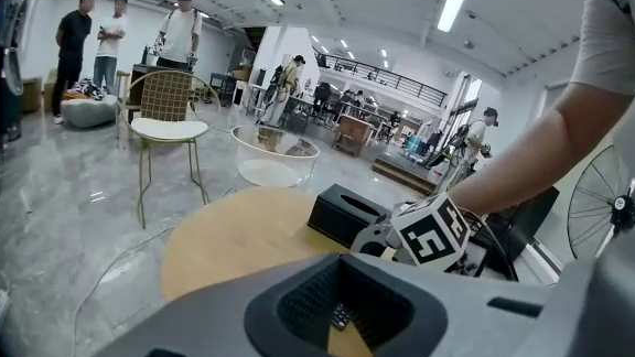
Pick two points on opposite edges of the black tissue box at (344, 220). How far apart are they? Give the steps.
Real size ≈ 13.4 cm
Opposite edges: (335, 240), (357, 195)
Apparent size = sqrt((357 - 335)^2 + (240 - 195)^2) = 50 px
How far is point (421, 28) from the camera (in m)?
2.35
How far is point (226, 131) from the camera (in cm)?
225.2
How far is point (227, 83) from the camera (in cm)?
409.1
